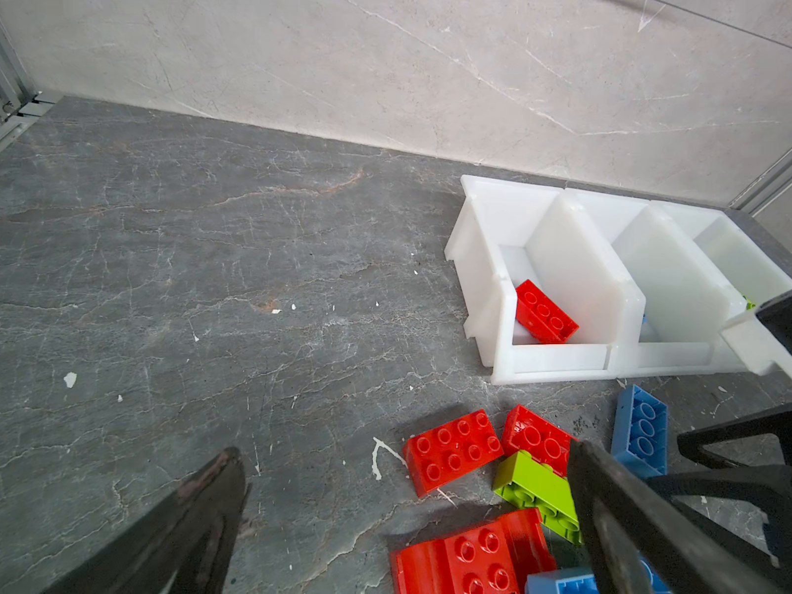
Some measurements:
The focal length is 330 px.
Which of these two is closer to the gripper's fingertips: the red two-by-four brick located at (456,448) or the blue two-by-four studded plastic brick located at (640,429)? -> The red two-by-four brick
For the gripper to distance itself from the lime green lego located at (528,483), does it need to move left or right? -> Left
